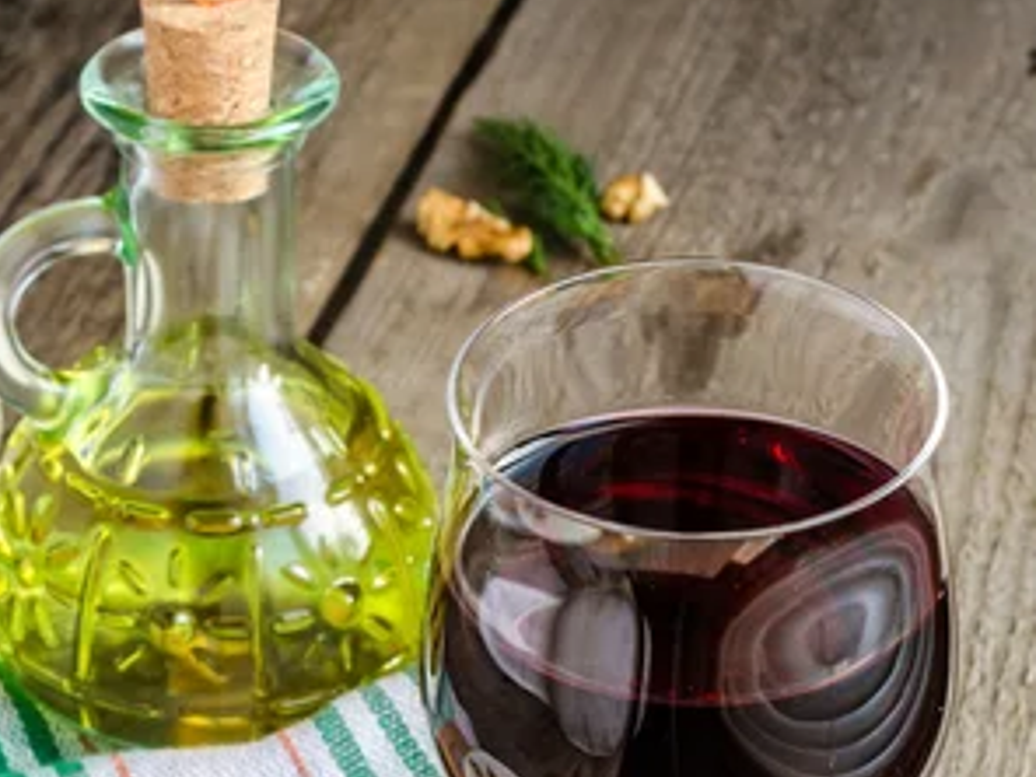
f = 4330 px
depth gap the green herb sprig at (547, 187) vs the wine glass at (687, 764) (meters) = 0.340
farthest of the spot at pixel (407, 232) and the cork stopper at (211, 64) = spot at pixel (407, 232)
distance camera to the spot at pixel (684, 656) (meters) = 0.576
the spot at pixel (691, 568) depth (meters) = 0.569
depth to the spot at pixel (978, 358) (meters) = 0.895
